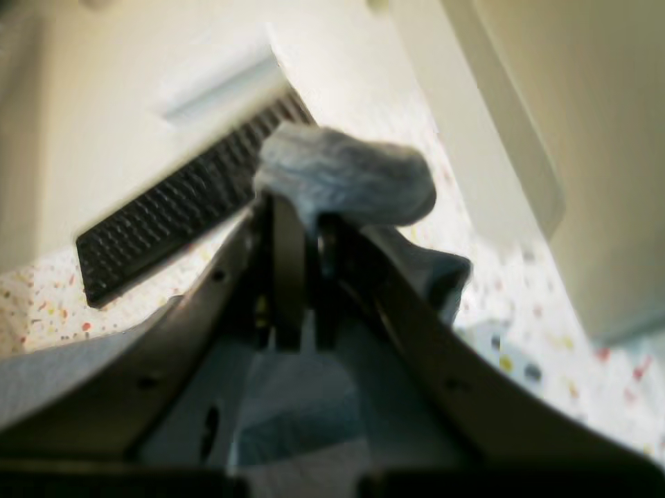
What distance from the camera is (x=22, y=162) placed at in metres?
0.765

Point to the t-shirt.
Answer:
(342, 172)

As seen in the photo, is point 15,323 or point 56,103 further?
point 56,103

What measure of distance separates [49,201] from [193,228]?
1.234 feet

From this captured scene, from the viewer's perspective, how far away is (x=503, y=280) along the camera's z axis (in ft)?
1.332

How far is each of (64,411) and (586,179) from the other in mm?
441

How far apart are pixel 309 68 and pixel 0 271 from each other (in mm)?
682

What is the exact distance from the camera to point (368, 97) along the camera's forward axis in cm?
53.4

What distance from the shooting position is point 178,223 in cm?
55.9

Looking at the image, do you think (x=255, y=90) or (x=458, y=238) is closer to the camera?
(x=458, y=238)

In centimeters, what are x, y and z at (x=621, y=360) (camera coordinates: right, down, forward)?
(25.5, 10.0, 35.8)

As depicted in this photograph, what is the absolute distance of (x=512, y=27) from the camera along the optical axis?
0.478 m

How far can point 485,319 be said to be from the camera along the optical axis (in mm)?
399

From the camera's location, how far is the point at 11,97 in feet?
2.865

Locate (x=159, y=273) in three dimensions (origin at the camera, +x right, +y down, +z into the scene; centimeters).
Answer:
(-25.9, 3.6, 54.7)

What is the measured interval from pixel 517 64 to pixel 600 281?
0.901ft

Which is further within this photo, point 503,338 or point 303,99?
point 303,99

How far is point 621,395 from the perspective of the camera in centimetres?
35.0
